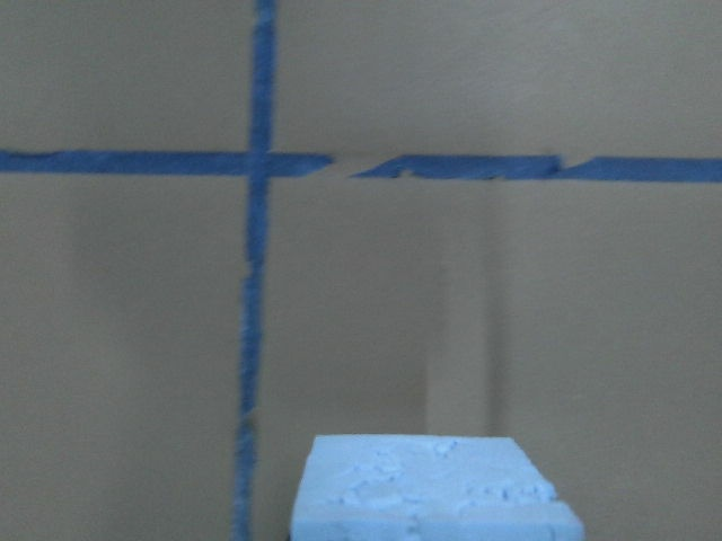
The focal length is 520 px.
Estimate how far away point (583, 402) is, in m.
0.223
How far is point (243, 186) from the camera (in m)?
0.225
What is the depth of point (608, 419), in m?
0.223
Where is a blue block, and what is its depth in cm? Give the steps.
Location: (379, 487)
Endpoints: (299, 488), (553, 488)
Size in the image = 553 - 299 = 254 px
True size ~ 6.8 cm
Distance = focal length * true size / size in the image = 520 * 6.8 / 254 = 13.9 cm
